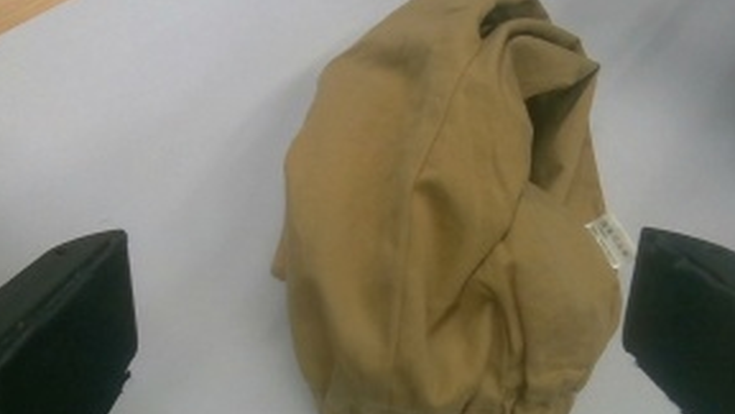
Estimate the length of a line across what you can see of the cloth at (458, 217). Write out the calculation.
Physical size ~ 13.3 cm
Endpoints: (287, 196), (588, 233)
Apparent size = sqrt((588 - 287)**2 + (233 - 196)**2) = 303 px
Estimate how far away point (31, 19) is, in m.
0.380
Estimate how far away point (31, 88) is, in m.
0.351
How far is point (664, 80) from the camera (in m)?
0.394
